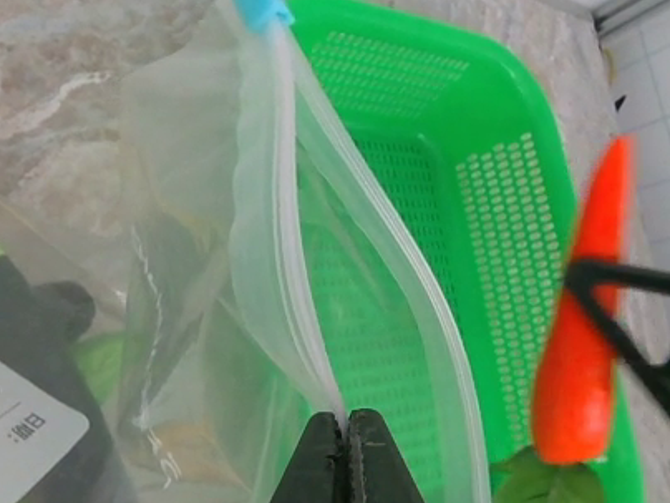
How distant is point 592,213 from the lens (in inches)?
11.23

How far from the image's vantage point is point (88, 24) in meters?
0.395

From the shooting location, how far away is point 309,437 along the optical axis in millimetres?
84

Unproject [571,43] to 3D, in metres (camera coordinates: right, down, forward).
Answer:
(0.276, -0.242, 0.744)

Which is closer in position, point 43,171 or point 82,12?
point 43,171

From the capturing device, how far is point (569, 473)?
0.981 ft

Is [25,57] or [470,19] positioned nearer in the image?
[25,57]

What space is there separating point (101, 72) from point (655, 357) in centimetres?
60.2

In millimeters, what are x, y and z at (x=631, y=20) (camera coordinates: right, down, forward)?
(382, -297, 819)

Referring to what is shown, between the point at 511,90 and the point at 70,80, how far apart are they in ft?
1.022

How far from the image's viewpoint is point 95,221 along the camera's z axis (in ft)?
1.210

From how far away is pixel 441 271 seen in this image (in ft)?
1.702

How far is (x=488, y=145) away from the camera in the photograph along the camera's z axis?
1.705 ft

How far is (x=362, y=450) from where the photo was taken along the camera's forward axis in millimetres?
80

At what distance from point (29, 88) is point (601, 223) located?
0.312 metres

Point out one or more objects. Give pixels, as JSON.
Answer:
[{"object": "zip-top bag", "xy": [206, 153]}]

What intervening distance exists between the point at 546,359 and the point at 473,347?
0.732 feet

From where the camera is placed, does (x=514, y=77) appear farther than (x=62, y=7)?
Yes
